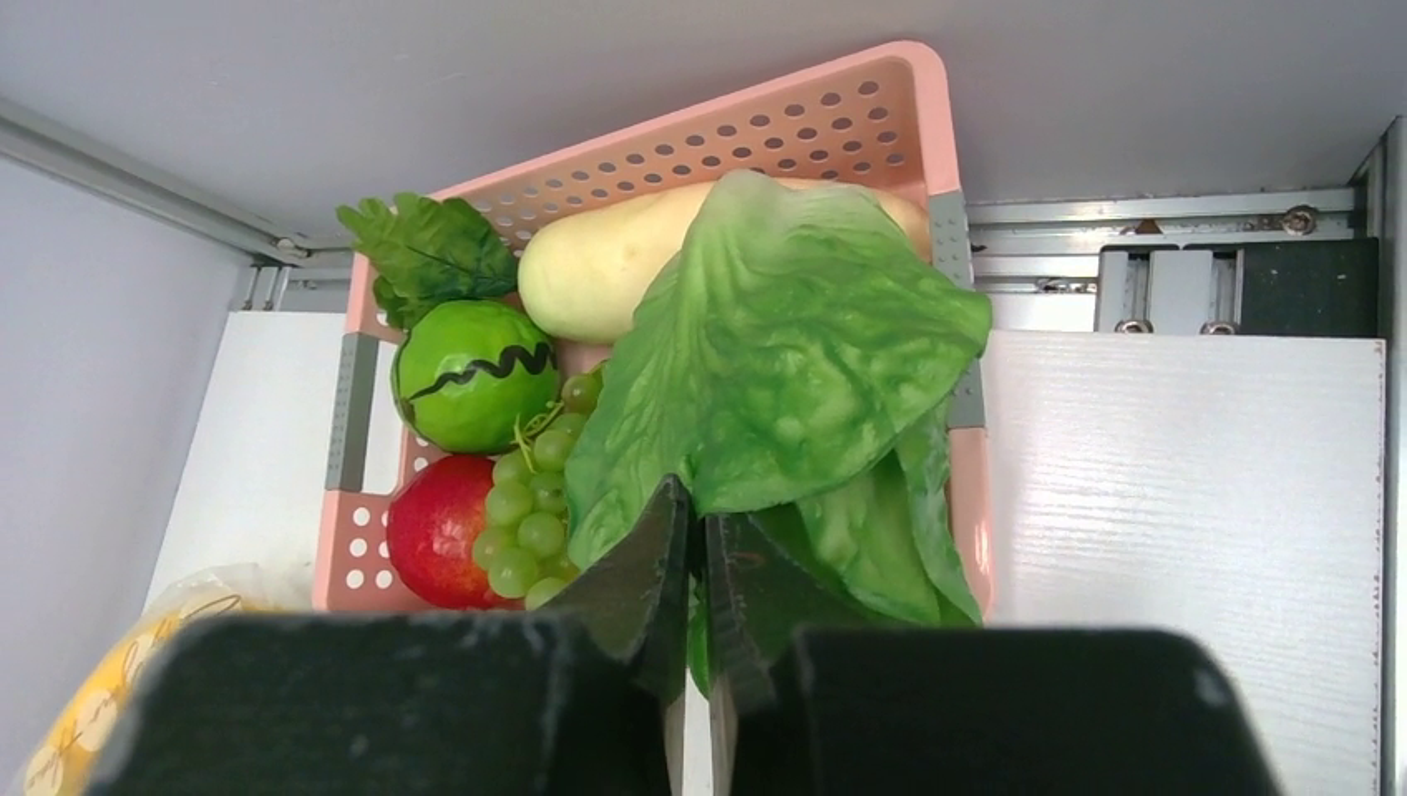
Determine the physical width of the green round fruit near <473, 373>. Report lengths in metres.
Somewhere near 0.070 m.
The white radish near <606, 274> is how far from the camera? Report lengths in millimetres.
Around 314 mm.
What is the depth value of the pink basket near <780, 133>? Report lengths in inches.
11.3 in or so.
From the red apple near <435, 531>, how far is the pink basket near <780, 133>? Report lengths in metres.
Straight line: 0.227 m.
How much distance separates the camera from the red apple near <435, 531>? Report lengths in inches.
Looks like 12.6 in.
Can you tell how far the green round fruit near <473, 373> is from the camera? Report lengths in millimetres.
Close to 326 mm.
